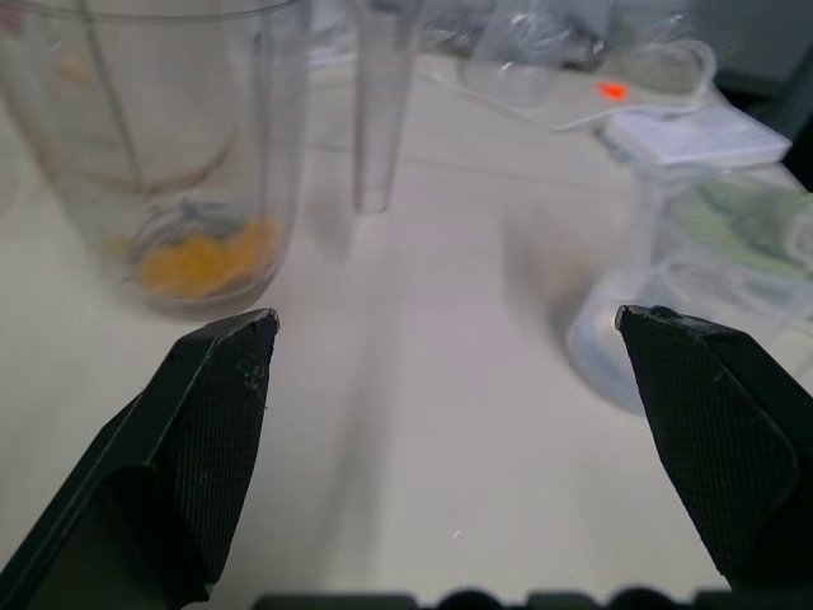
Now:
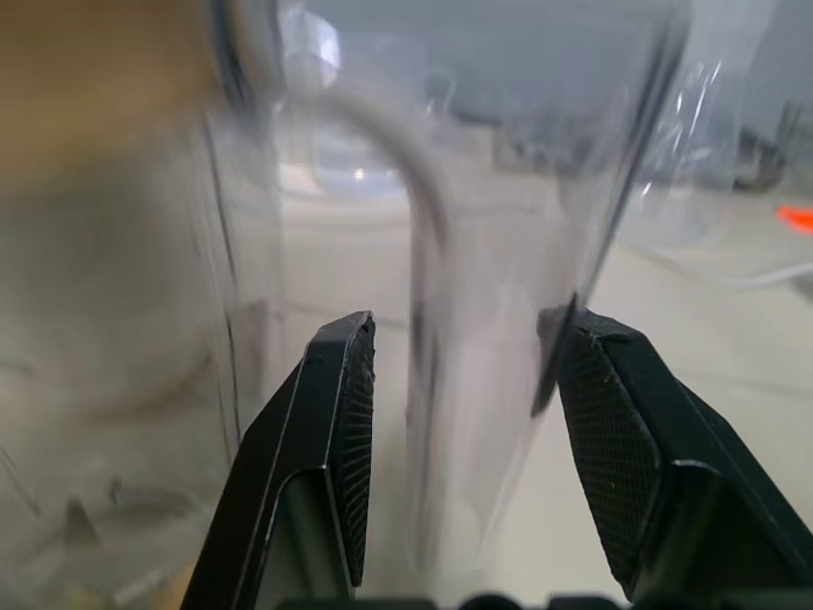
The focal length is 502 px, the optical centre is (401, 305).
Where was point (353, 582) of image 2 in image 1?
on the gripper
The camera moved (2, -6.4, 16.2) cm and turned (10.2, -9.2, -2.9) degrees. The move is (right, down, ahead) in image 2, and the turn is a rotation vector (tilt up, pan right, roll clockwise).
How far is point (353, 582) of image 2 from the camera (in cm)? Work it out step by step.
Match in image 1: it moves with the camera, so can't triangulate
Estimated depth ≈ 7.1 cm
